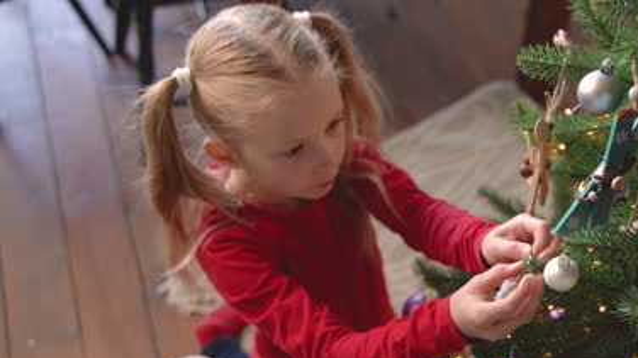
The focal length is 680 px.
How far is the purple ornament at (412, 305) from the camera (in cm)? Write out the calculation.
Opposite edges: (401, 314), (425, 294)
Physical size ~ 5.8 cm
Apparent size = sqrt((425 - 401)**2 + (314 - 294)**2) = 31 px
Distance = focal length * physical size / apparent size = 680 * 5.8 / 31 = 127.2 cm
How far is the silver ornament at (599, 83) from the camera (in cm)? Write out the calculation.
Opposite edges: (606, 57), (606, 114)
Physical size ~ 4.8 cm
Apparent size = 114 - 57 = 57 px
Distance = focal length * physical size / apparent size = 680 * 4.8 / 57 = 57.3 cm
